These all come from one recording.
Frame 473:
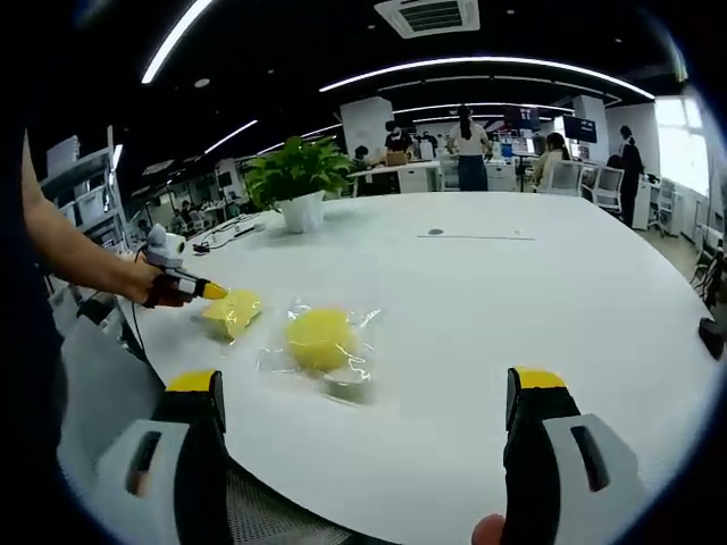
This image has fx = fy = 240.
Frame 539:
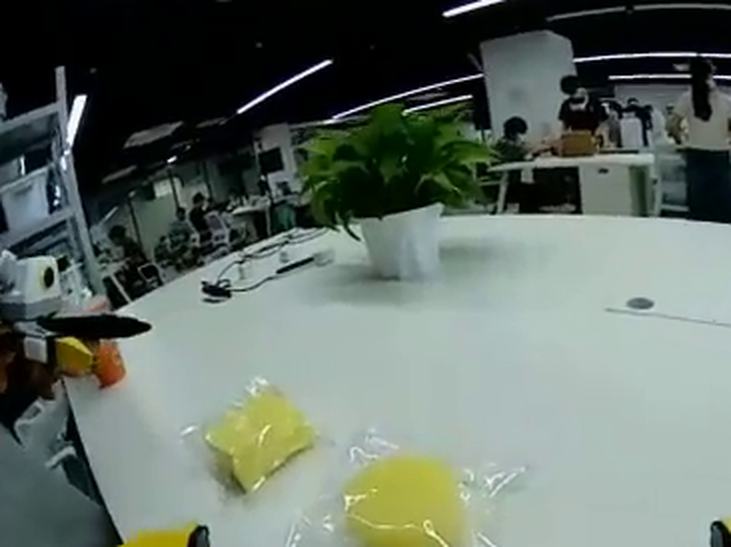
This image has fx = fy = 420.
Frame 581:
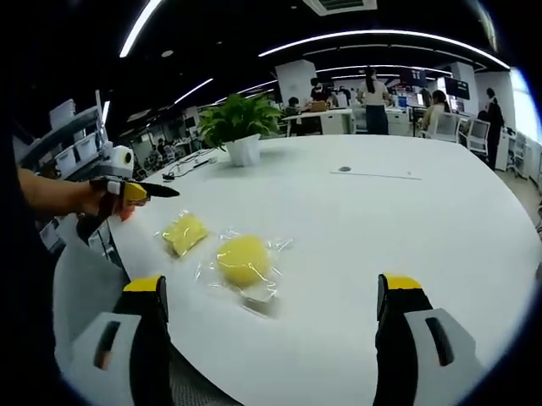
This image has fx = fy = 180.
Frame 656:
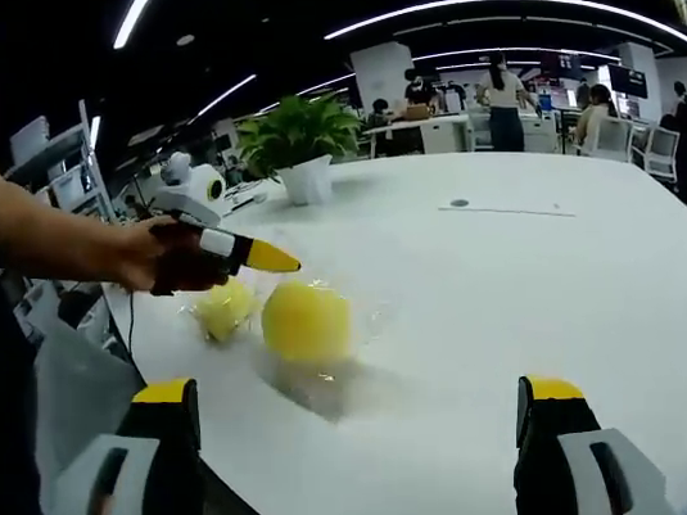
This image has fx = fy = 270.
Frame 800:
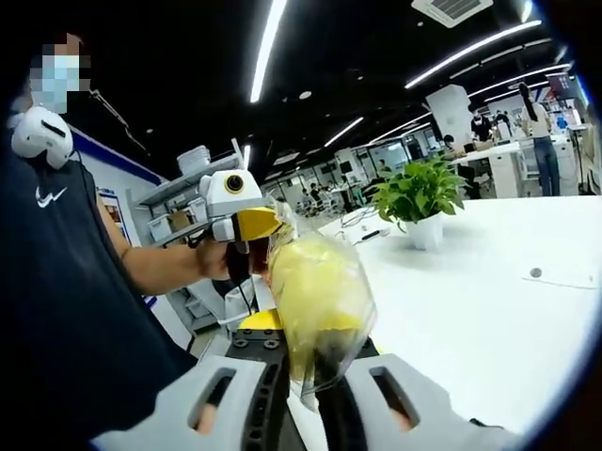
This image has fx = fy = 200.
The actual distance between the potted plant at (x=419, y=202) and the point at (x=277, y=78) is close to two hundred eighty-three centimetres.
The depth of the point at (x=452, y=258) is fifty centimetres.
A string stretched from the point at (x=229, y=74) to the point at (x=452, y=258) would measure two hundred seventy-eight centimetres.
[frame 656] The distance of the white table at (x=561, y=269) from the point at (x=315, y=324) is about thirty-two centimetres.
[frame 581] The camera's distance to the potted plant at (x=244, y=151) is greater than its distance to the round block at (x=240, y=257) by fifty centimetres.
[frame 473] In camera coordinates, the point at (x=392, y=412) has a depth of nineteen centimetres.
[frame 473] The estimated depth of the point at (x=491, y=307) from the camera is twenty-nine centimetres.
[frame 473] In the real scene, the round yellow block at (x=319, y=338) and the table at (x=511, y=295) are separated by twenty-seven centimetres, point to point.
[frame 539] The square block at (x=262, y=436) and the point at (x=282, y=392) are fifteen centimetres apart.
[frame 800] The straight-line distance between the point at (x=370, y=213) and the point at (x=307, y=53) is two hundred twenty-three centimetres.
